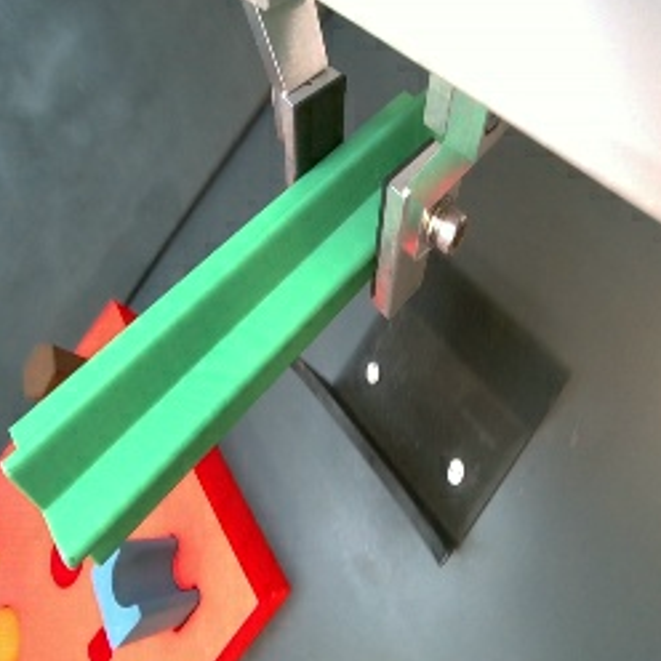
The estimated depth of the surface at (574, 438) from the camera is 10.2 in.
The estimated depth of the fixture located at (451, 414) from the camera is 11.0 in.
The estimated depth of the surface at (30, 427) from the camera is 4.0 in.
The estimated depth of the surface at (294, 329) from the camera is 5.0 in.
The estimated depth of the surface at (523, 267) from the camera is 11.5 in.
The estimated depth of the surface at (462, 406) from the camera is 11.0 in.
